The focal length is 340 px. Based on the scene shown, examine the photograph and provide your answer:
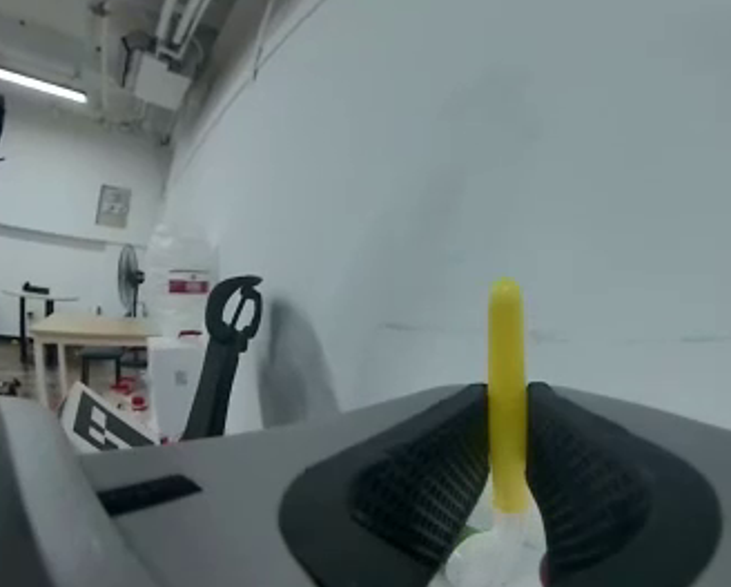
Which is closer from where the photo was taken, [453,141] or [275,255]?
[453,141]

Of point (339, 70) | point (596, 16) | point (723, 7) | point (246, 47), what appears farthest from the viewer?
point (246, 47)

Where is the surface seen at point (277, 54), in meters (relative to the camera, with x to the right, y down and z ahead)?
(-0.498, -1.064, 1.422)

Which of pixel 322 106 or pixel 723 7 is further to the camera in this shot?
pixel 322 106

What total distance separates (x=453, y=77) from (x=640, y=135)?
373 millimetres

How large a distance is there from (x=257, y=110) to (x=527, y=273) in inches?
60.51

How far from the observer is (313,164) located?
0.946 meters

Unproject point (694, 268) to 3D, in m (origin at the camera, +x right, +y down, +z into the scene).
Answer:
(0.331, -0.007, 0.238)

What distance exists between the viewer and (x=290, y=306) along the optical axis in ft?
3.328

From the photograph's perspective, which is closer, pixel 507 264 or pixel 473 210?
pixel 507 264

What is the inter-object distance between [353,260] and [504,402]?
66.1 cm

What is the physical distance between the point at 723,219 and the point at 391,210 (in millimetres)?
550

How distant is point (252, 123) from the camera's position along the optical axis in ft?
4.998

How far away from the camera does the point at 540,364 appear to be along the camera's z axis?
0.401 m

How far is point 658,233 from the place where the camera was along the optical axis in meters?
0.267

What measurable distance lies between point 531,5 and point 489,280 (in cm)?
47.2

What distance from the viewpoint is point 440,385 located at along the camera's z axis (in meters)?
0.551

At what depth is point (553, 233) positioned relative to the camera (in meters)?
0.377

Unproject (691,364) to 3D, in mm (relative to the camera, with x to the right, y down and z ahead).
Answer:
(324, 99, 247)

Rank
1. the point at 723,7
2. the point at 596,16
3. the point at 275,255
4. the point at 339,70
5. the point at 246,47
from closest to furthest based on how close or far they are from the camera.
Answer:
the point at 723,7 < the point at 596,16 < the point at 339,70 < the point at 275,255 < the point at 246,47

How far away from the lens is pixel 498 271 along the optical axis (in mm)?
451

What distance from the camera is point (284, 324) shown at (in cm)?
105.4

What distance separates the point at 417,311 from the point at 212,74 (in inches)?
140.27
